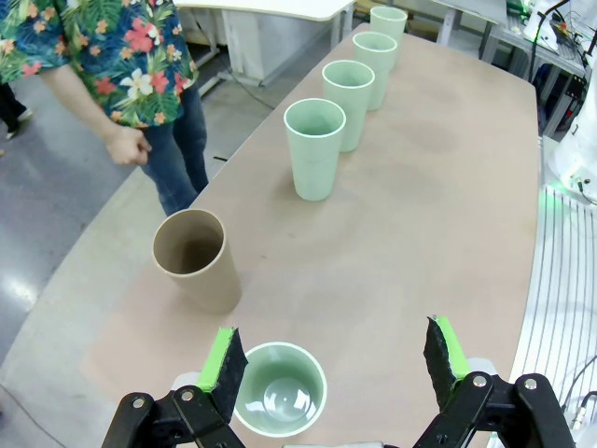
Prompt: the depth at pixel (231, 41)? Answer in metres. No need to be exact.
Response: 2.03 m.

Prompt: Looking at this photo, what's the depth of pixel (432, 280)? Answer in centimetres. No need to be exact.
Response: Pixel (432, 280) sits about 50 cm away.

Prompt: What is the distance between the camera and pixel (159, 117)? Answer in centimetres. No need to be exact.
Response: About 80 cm from the camera.

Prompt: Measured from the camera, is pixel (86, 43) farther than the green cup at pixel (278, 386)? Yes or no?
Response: yes

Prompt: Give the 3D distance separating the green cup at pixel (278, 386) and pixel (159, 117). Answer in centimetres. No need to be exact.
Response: Around 72 cm, point to point.

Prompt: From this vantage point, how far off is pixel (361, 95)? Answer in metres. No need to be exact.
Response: Roughly 0.52 m from the viewpoint.

